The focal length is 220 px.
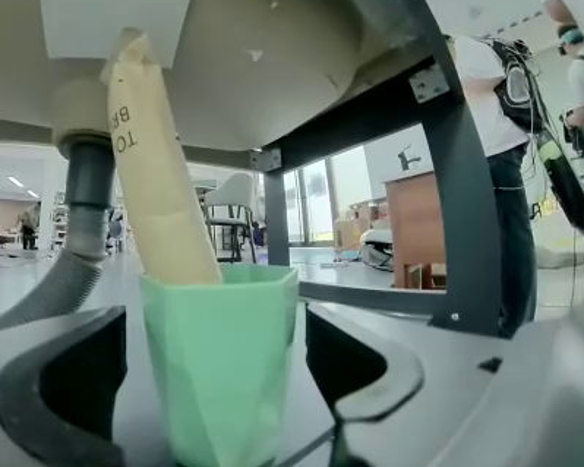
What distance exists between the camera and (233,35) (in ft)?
0.349

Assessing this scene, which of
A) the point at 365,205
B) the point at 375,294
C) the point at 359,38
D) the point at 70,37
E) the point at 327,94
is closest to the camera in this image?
the point at 70,37

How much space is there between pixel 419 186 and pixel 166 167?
1019 mm

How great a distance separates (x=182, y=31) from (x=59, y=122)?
0.362 feet

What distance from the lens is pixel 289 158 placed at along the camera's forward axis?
0.445 meters

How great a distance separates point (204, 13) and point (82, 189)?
0.470 feet

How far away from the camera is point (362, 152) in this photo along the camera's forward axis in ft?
14.265

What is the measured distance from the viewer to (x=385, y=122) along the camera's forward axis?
1.011 feet

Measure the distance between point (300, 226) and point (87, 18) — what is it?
537.1 centimetres

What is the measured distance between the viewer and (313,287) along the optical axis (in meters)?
0.421

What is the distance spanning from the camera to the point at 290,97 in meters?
0.194

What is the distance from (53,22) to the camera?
3.8 centimetres

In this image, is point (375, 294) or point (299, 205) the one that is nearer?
point (375, 294)

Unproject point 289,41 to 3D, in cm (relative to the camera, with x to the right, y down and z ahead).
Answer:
(0.7, -13.9, 13.0)

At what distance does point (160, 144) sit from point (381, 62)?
0.317 meters

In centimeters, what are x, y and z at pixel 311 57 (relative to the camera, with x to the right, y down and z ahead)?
(2.5, -14.3, 15.5)

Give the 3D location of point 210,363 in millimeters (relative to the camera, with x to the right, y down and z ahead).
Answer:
(-27, 49, 72)

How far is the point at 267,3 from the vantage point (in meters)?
0.096

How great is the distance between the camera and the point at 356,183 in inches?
177.04

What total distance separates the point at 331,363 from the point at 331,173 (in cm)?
499.6

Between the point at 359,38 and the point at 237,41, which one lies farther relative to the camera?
the point at 359,38

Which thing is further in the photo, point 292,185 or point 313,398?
point 292,185

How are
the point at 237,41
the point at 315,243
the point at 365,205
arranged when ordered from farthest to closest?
1. the point at 315,243
2. the point at 365,205
3. the point at 237,41
